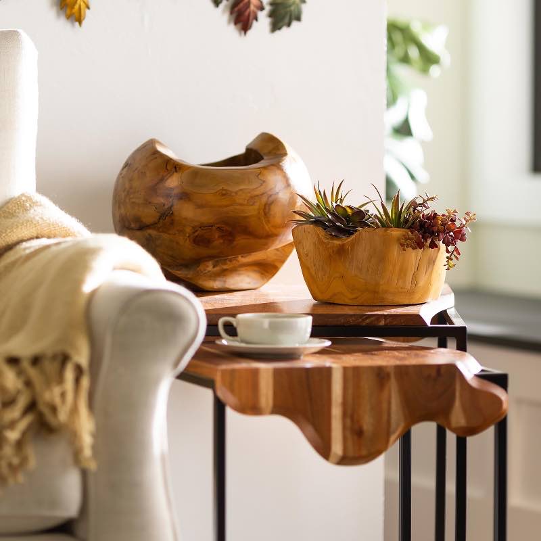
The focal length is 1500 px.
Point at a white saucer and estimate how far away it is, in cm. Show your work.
Pixel: (274, 349)
Edge pixels: (216, 342), (331, 343)
Size in the image = sqrt((331 - 216)^2 + (343 - 342)^2) = 115 px
Actual size: about 14.4 cm
Distance from the camera = focal length * actual size / size in the image = 1500 * 14.4 / 115 = 187.8 cm
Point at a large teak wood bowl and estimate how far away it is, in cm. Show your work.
Pixel: (213, 212)
Edge pixels: (113, 210), (294, 216)
Size in the image = sqrt((294 - 113)^2 + (216 - 210)^2) = 181 px
Actual size: about 27.2 cm
Distance from the camera = focal length * actual size / size in the image = 1500 * 27.2 / 181 = 225.4 cm
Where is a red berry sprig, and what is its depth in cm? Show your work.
Pixel: (439, 232)
Edge pixels: (404, 237), (469, 229)
Size in the image = sqrt((469 - 404)^2 + (237 - 229)^2) = 65 px
Actual size: about 9.1 cm
Distance from the camera = focal length * actual size / size in the image = 1500 * 9.1 / 65 = 210.0 cm
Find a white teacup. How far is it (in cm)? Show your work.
Pixel: (268, 328)
Edge pixels: (218, 327), (311, 329)
Size in the image = sqrt((311 - 218)^2 + (329 - 327)^2) = 93 px
Actual size: about 11.7 cm
Distance from the camera = focal length * actual size / size in the image = 1500 * 11.7 / 93 = 188.7 cm
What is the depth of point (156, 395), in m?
1.70
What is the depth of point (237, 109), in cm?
252.0
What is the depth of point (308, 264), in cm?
216.6
